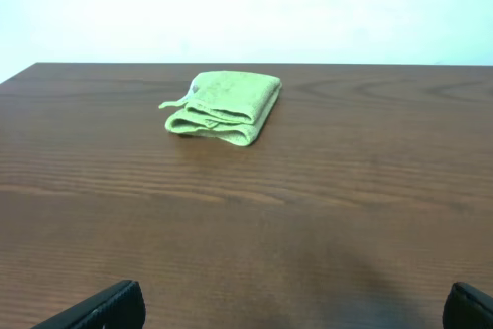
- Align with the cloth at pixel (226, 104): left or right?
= left
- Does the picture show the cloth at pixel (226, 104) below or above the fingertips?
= above
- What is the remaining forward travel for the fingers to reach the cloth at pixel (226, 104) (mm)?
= 330
